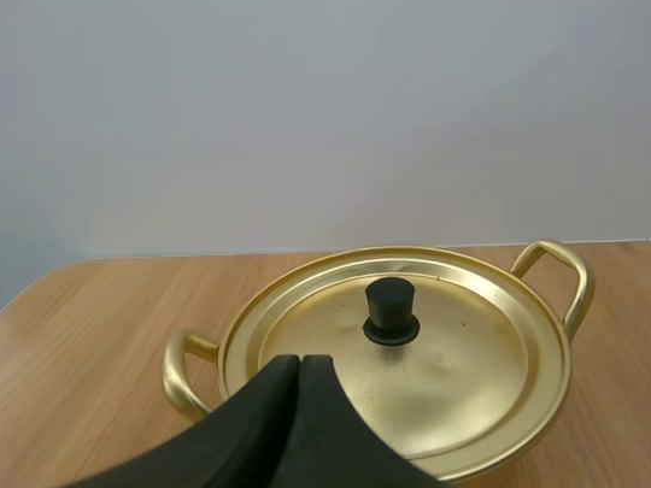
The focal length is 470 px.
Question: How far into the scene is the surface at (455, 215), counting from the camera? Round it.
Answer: 41 cm.

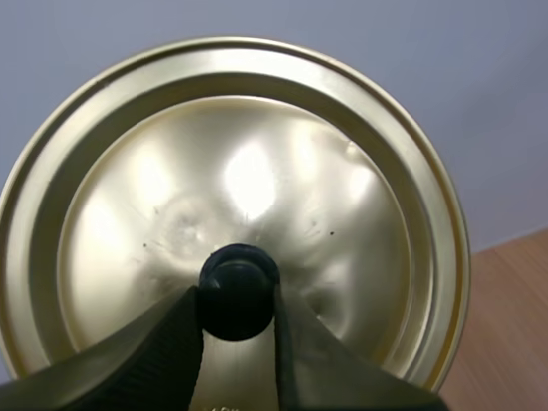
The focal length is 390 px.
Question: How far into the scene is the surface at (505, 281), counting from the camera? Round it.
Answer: 42 cm.

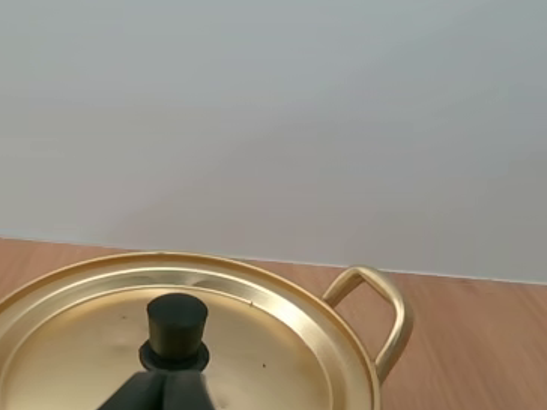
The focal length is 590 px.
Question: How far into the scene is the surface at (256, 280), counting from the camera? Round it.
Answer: 28 cm.

